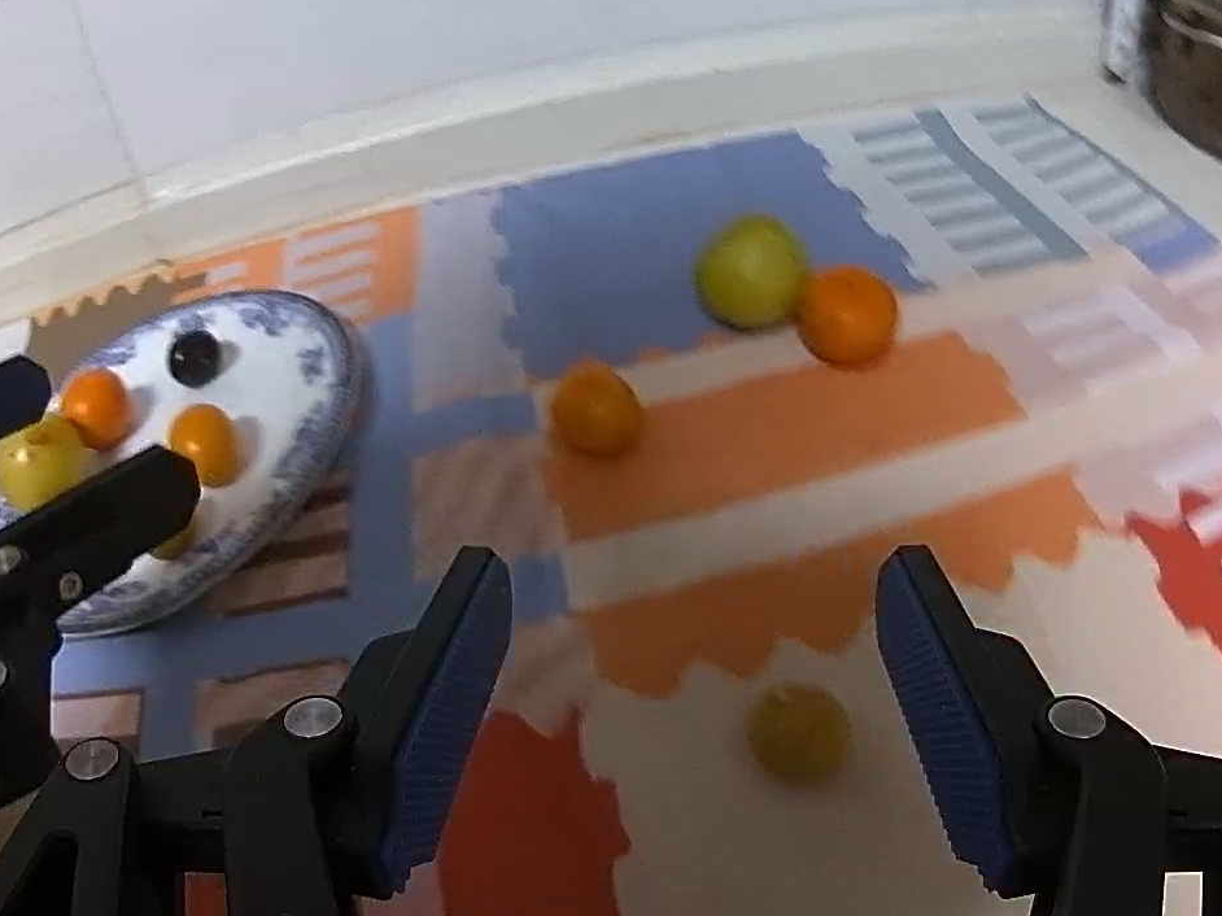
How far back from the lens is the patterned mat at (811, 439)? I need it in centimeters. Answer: 29.1
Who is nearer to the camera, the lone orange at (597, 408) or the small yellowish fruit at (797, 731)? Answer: small yellowish fruit
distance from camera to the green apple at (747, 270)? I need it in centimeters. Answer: 31.9
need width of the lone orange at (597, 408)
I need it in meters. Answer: 0.037
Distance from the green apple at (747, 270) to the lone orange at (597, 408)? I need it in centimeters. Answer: 8.5
